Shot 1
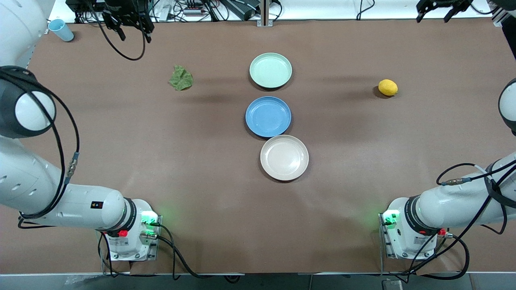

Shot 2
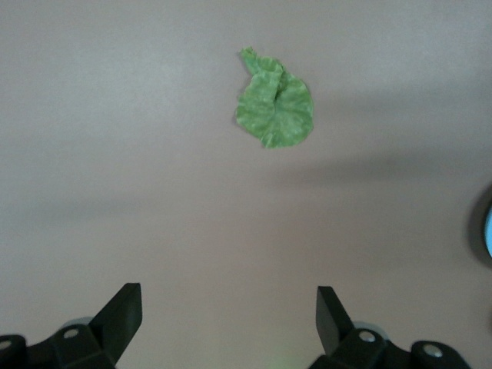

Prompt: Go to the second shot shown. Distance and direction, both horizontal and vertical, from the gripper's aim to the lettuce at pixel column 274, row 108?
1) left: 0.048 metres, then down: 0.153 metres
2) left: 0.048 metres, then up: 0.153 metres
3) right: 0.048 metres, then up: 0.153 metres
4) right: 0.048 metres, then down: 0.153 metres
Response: 3)

